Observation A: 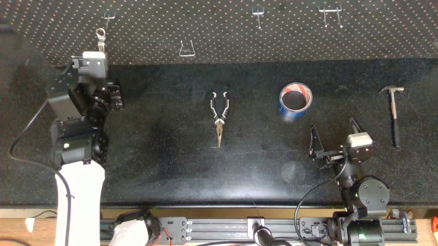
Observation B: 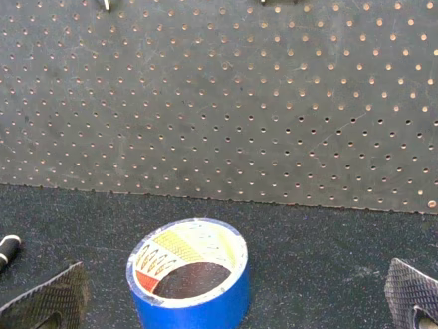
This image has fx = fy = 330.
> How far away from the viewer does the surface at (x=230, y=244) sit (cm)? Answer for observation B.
27.1 centimetres
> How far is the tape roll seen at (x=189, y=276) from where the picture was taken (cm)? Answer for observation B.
29.6 centimetres
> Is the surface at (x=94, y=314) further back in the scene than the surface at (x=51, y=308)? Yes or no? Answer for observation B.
yes
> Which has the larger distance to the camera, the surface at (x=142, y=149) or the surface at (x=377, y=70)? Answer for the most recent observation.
the surface at (x=142, y=149)
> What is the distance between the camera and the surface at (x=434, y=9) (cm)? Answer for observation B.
26.1 centimetres
